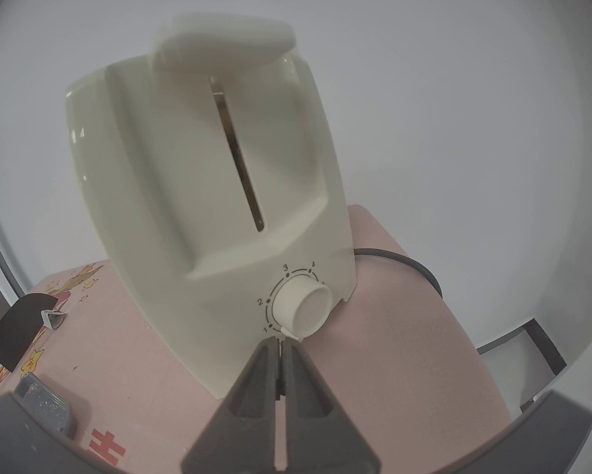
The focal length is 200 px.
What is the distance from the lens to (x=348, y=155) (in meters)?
0.28

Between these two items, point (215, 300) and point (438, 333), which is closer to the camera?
point (215, 300)

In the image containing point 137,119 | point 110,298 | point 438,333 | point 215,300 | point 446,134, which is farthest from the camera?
point 446,134

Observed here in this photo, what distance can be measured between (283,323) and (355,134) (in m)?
0.28

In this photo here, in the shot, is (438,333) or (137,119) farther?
(438,333)

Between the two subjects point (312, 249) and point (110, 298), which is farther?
point (110, 298)

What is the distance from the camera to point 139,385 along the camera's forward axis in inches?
3.62

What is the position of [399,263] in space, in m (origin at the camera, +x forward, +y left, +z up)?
(0.162, -0.091, -0.023)

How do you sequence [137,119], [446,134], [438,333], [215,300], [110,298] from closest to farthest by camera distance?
[137,119] < [215,300] < [438,333] < [110,298] < [446,134]

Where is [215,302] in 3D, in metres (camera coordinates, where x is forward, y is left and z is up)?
(0.070, 0.031, -0.026)

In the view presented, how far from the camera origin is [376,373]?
8.7cm

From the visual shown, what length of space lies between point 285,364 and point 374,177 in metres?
0.30

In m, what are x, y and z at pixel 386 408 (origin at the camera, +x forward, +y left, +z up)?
(0.070, -0.045, -0.081)

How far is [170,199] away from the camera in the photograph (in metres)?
0.06

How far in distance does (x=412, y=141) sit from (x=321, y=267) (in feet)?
0.95

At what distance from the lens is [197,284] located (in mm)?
65

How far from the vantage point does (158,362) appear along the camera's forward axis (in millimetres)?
110

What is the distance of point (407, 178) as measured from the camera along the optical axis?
296mm

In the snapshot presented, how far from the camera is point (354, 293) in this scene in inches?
5.62

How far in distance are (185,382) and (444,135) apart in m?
0.44

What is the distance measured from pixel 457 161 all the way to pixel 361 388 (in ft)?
1.24

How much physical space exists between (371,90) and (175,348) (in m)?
0.35

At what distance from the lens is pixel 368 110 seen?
253 millimetres
